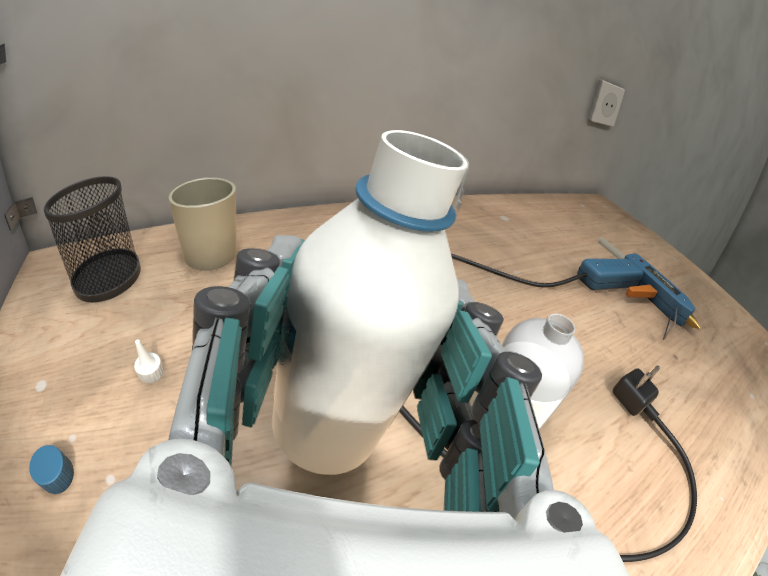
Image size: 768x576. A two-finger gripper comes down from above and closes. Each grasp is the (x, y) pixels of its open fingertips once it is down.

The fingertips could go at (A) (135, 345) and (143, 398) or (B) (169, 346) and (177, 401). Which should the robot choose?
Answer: A

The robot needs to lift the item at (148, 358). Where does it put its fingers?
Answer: [[130, 356], [164, 379]]

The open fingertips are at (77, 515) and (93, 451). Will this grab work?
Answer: No

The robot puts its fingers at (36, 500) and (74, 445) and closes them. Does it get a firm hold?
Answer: Yes

